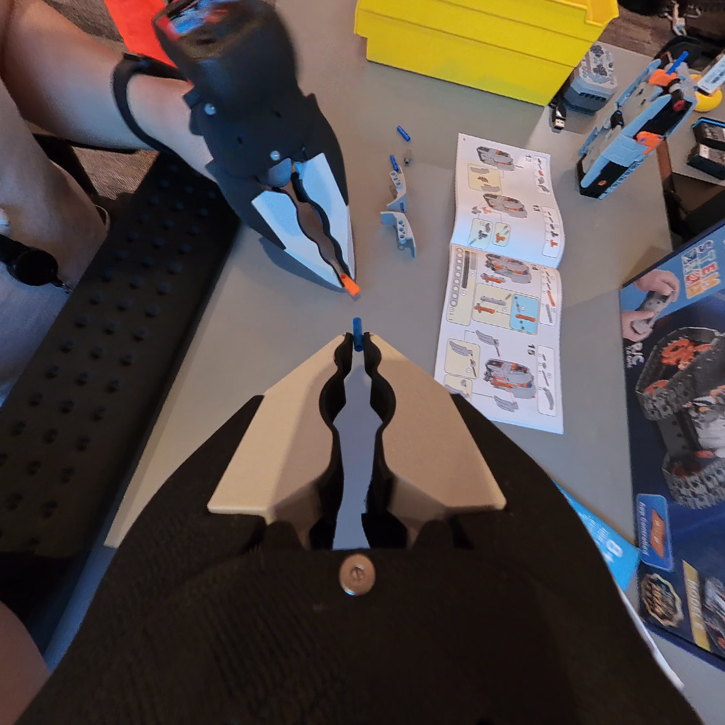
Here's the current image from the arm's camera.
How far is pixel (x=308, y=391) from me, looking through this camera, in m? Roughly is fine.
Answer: 0.10 meters or so.
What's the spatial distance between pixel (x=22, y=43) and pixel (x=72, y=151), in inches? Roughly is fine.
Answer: Around 11 inches.
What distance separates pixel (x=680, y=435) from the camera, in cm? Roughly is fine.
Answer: 24 centimeters.
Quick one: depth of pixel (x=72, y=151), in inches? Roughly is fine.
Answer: It's about 17 inches away.
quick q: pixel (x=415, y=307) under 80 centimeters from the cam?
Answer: Yes.
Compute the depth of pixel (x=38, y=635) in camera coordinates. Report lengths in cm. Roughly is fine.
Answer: 19 centimeters.
